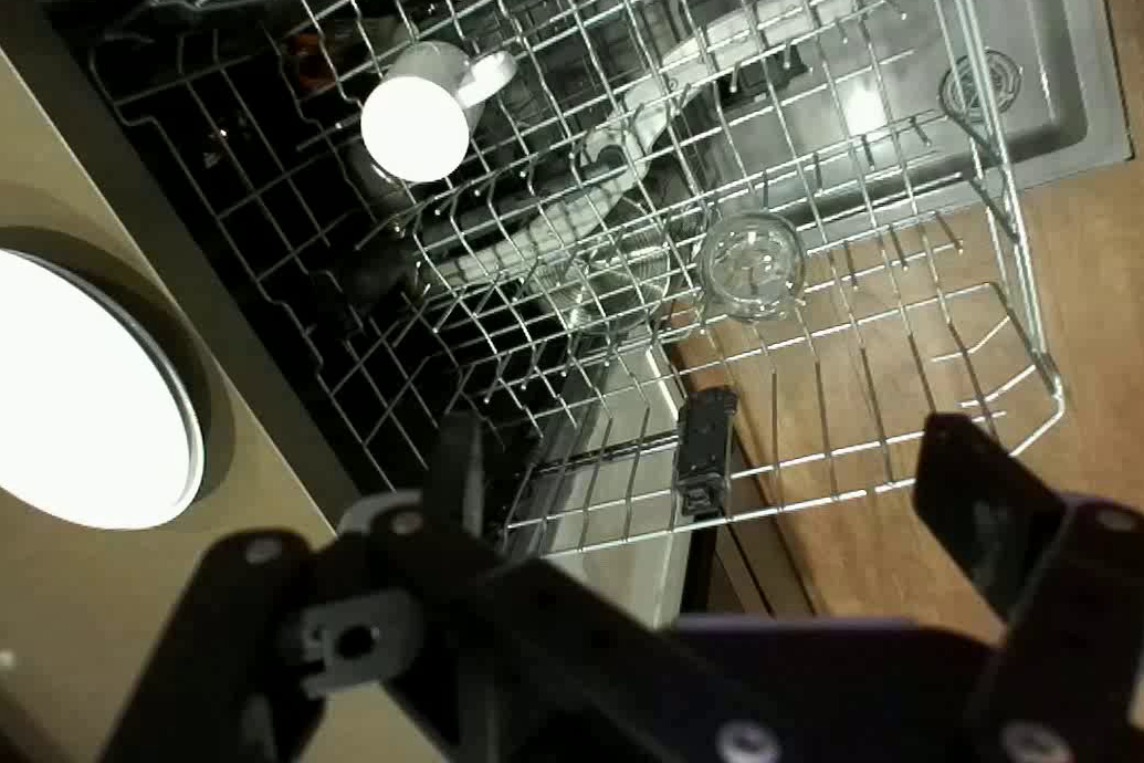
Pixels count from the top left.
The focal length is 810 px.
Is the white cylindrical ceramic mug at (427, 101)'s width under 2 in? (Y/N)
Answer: N.
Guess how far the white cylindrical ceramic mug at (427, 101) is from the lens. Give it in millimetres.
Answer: Somewhere near 595 mm.
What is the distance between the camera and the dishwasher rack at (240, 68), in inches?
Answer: Around 27.9 in.
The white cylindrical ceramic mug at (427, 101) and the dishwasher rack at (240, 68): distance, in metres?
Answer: Around 0.224 m, point to point.
